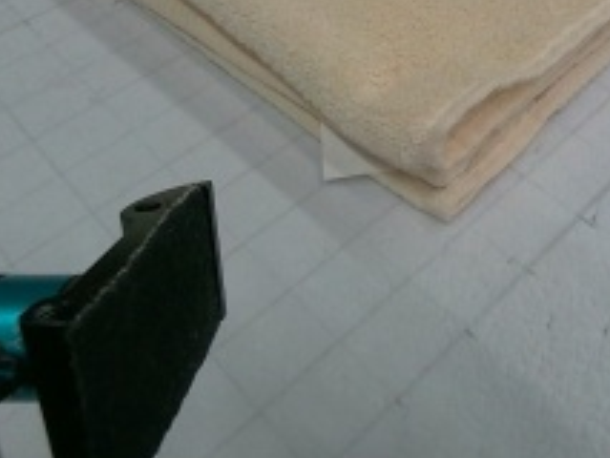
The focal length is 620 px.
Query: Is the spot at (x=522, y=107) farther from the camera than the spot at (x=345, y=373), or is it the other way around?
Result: The spot at (x=522, y=107)
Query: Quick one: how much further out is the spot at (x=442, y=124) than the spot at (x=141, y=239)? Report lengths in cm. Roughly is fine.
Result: 7 cm
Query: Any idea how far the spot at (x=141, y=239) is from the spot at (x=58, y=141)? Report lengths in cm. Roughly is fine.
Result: 13 cm
